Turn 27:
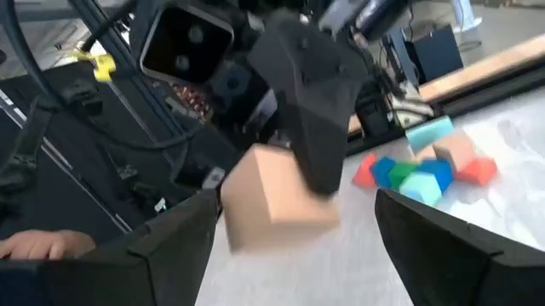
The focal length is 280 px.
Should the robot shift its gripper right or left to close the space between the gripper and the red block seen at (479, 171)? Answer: right
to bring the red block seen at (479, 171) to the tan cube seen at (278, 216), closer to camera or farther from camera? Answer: closer
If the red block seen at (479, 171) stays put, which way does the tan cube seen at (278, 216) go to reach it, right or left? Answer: right
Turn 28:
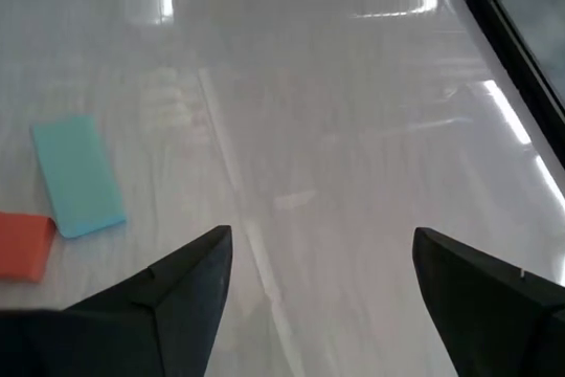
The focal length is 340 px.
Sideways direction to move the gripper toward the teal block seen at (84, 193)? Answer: left
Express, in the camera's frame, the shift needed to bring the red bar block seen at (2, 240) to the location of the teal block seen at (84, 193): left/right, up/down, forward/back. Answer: 2.7 centimeters right, 2.1 centimeters up, 1.8 centimeters forward
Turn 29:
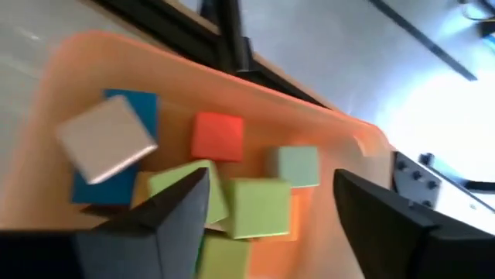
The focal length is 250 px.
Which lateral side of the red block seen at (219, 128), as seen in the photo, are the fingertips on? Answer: right
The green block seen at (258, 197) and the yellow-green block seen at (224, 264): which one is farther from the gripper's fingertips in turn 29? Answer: the yellow-green block
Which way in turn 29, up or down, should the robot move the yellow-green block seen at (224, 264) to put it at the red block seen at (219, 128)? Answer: up
